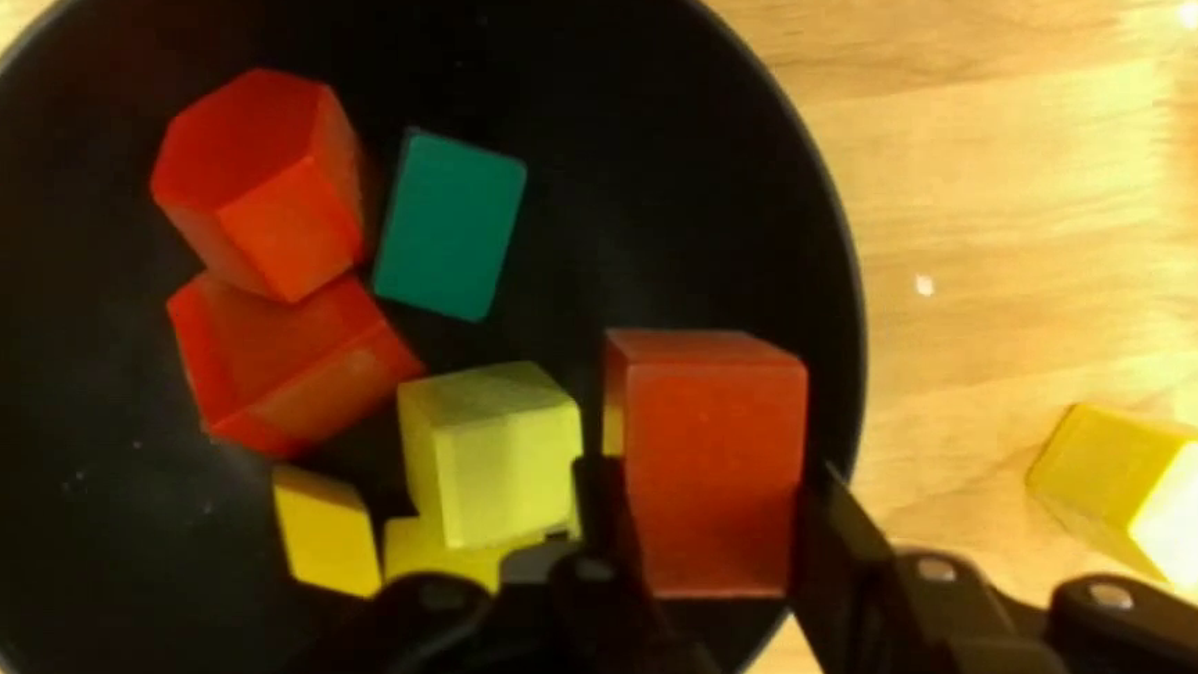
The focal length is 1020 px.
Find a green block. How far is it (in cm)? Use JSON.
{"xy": [452, 223], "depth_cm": 20.1}
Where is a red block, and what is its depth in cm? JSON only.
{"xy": [714, 468], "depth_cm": 15.6}
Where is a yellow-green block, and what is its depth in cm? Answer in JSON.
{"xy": [498, 474], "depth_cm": 21.0}
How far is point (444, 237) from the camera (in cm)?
20.2
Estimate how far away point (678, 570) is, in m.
0.16
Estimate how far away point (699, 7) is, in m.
0.17
